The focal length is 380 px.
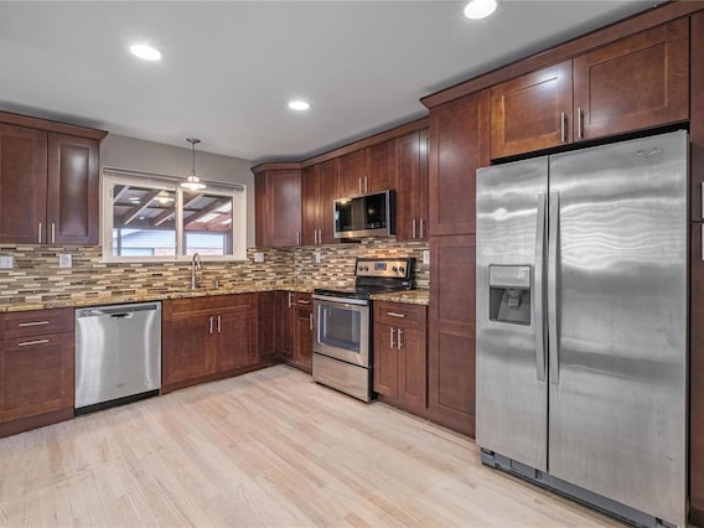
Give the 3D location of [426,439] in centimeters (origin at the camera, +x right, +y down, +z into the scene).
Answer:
(54, 125, 268)

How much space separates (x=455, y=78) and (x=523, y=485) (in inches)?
103

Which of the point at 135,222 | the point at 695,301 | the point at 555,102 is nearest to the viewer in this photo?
the point at 695,301

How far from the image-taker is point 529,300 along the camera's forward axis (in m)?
2.12

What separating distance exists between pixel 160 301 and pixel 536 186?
3323 mm

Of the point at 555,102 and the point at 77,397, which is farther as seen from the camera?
the point at 77,397

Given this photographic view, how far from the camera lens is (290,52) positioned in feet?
7.49

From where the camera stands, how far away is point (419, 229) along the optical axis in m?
3.32

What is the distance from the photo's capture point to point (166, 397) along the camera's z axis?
3.61m

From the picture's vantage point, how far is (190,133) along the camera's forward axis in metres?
3.80

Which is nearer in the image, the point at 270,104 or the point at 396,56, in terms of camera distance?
the point at 396,56

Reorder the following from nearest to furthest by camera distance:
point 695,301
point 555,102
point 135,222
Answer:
point 695,301 → point 555,102 → point 135,222

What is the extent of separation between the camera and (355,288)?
4.20m

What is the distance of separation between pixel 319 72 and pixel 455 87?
94cm

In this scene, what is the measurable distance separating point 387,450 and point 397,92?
101 inches

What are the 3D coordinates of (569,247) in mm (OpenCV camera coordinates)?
(1141, -87, 1944)

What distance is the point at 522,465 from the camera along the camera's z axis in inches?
85.4

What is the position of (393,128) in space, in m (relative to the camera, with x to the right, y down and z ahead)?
(0.39, -1.27, 3.54)

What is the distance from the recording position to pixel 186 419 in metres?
3.10

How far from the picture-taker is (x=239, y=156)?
4.70 meters

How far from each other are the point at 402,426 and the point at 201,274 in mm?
2893

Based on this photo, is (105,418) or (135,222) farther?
(135,222)

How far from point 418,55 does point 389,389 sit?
8.27 ft
